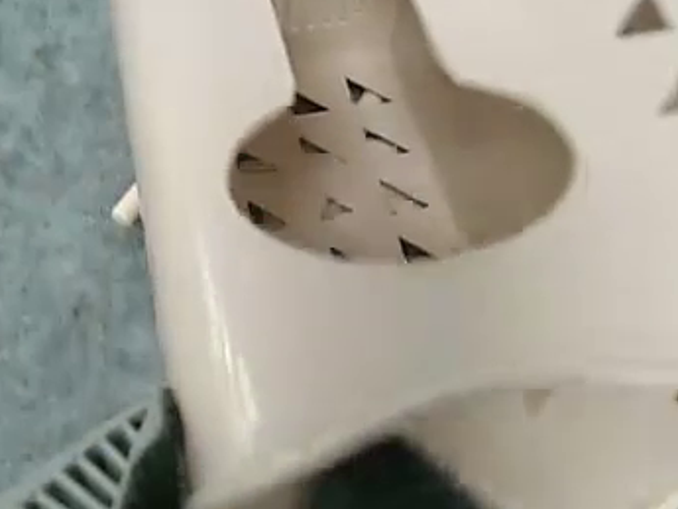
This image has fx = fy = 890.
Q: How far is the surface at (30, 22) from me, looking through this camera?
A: about 232 millimeters
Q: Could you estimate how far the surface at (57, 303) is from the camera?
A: about 196 millimeters
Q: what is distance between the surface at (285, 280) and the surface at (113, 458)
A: about 32 millimeters
